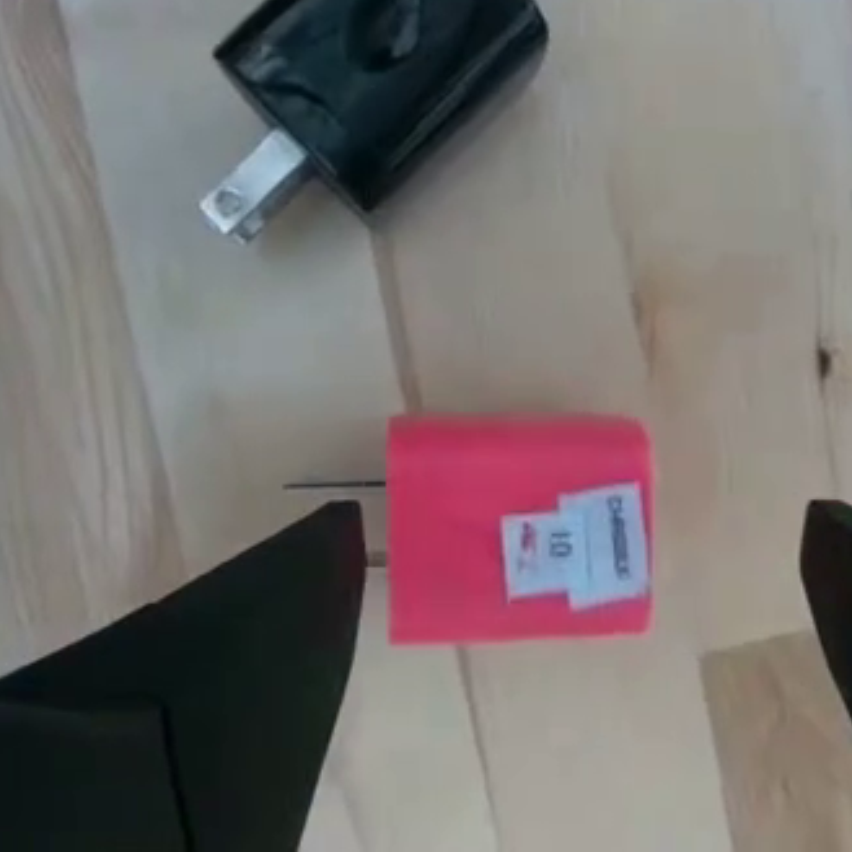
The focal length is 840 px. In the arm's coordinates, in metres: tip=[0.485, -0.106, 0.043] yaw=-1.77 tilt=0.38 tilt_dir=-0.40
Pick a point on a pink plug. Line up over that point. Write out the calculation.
Pink plug: pixel (516, 534)
Going straight down, the gripper lands at: (581, 528)
Offset right in the picture: about -0.009 m
Offset up in the picture: about -0.001 m
Picture right, in the arm's axes = (cos(yaw), sin(yaw)) = (cos(-1.77), sin(-1.77)) = (-0.198, -0.980)
Picture up, in the arm's axes = (-sin(yaw), cos(yaw)) = (0.980, -0.198)
Move = offset right * picture right + offset up * picture up = -0.009 * (-0.198, -0.980) + (-0.001) * (0.980, -0.198) = (0.001, 0.009) m
New position = tip + move = (0.485, -0.106) + (0.001, 0.009) = (0.486, -0.097) m
Distance to move = sqrt(0.001^2 + 0.009^2) = 0.009 m
Lined up before the move (within 0.02 m)? 0.009 < 0.02, so yes
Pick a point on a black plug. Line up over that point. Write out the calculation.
Black plug: pixel (374, 47)
Going straight down, the gripper lands at: (581, 528)
Offset right in the picture: about -0.029 m
Offset up in the picture: about 0.067 m
Picture right, in the arm's axes = (cos(yaw), sin(yaw)) = (cos(-1.77), sin(-1.77)) = (-0.198, -0.980)
Picture up, in the arm's axes = (-sin(yaw), cos(yaw)) = (0.980, -0.198)
Move = offset right * picture right + offset up * picture up = -0.029 * (-0.198, -0.980) + 0.067 * (0.980, -0.198) = (0.071, 0.015) m
New position = tip + move = (0.485, -0.106) + (0.071, 0.015) = (0.556, -0.091) m
Distance to move = sqrt(0.071^2 + 0.015^2) = 0.073 m
Lined up before the move (within 0.02 m)? 0.073 >= 0.02, so no
